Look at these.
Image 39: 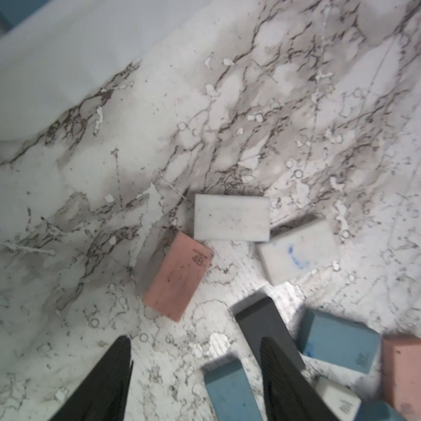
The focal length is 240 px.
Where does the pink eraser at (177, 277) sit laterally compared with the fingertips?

Left: 8 mm.

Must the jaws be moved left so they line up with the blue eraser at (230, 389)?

No.

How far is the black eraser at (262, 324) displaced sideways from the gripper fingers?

Right: 41 mm.

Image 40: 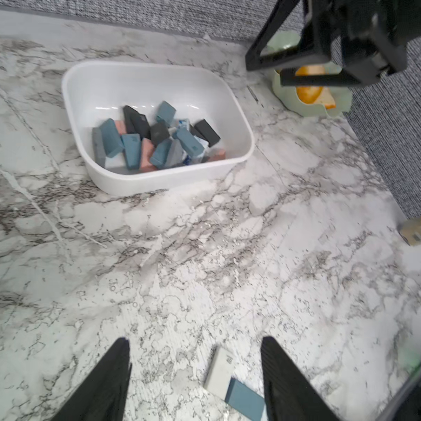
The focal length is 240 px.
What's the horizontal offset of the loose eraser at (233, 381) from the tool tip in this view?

Right: 48 mm.

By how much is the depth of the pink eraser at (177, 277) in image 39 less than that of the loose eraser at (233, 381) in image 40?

136 mm.

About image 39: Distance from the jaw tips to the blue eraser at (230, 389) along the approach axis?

16 mm.

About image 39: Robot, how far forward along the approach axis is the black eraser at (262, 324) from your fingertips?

32 mm.

